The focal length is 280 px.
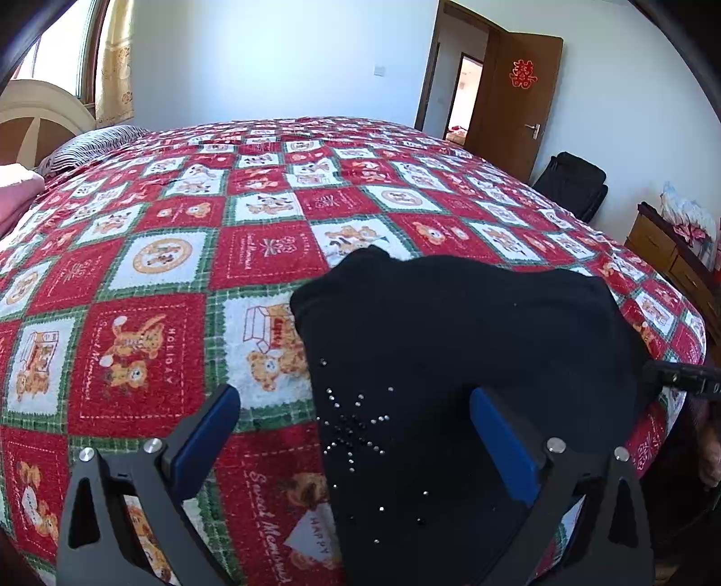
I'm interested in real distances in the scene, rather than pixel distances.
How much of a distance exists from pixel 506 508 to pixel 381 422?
0.218 ft

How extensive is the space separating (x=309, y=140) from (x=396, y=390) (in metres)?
0.626

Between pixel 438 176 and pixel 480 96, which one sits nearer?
pixel 438 176

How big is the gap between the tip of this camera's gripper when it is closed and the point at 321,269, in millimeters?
97

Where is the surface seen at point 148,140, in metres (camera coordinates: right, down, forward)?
(-0.785, -0.642, 0.696)

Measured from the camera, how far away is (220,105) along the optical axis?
5.078ft

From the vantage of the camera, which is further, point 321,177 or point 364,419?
point 321,177

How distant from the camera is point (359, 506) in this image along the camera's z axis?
8.3cm

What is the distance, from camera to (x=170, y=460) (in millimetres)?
56

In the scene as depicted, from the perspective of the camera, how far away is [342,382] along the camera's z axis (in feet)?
0.361

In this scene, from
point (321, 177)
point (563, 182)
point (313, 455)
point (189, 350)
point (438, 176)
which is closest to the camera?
point (313, 455)

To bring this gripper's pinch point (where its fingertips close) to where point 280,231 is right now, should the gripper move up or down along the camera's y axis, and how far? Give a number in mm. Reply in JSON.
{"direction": "up", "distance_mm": 104}

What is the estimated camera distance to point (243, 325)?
0.496 ft

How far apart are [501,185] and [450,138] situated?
431.2 centimetres

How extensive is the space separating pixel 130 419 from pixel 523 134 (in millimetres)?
2899

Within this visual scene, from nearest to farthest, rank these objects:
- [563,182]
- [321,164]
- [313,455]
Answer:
[313,455]
[321,164]
[563,182]

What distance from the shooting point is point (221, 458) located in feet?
0.317

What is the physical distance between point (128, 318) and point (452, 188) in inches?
19.59

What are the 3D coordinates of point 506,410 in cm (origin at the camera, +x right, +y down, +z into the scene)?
(5.4, 3.6, 8.0)

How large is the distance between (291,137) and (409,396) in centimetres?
72.8

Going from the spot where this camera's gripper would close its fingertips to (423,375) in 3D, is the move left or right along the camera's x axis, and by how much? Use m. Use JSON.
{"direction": "right", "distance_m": 0.030}

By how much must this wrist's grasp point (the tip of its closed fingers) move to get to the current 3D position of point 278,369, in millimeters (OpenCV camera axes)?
(-37, -3, 4)

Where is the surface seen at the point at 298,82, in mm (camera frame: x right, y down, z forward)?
(-422, -1791, 1623)

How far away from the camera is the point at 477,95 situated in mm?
2124

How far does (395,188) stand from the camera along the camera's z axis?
362 mm

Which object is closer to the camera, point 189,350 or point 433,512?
point 433,512

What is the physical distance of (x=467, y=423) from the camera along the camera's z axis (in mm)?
102
